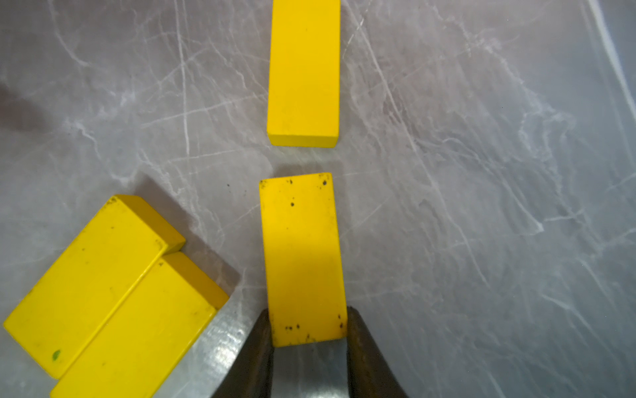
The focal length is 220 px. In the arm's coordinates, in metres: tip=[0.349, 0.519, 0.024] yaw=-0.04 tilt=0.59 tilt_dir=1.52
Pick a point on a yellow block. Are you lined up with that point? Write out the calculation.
Yellow block: pixel (302, 258)
Going straight down, the gripper lands at: (312, 321)
Gap right in the picture ≈ -0.004 m
Gap up in the picture ≈ 0.026 m
Picture right, in the arm's axes = (cos(yaw), sin(yaw)) = (cos(-0.04), sin(-0.04)) = (0.999, -0.040)
Picture up, in the arm's axes = (-sin(yaw), cos(yaw)) = (0.040, 0.999)
Move = gap right × picture right + gap up × picture up = -0.004 × (0.999, -0.040) + 0.026 × (0.040, 0.999) = (-0.003, 0.026) m
Target = tip + move = (0.349, 0.519) + (-0.003, 0.026) = (0.346, 0.545) m
Length of the move = √((-0.003)² + 0.026²) = 0.026 m
Lined up (within 0.02 m)? 0.026 ≥ 0.02, so no
